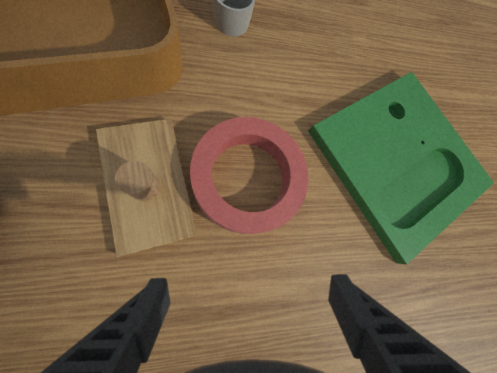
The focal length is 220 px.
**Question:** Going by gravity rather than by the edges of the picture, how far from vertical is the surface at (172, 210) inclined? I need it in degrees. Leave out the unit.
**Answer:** 90

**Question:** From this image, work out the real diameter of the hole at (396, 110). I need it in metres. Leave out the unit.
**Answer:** 0.024

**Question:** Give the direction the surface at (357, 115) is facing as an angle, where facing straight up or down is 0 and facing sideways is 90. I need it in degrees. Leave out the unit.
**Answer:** 0

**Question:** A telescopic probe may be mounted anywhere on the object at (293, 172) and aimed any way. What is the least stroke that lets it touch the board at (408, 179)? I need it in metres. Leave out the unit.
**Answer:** 0.036

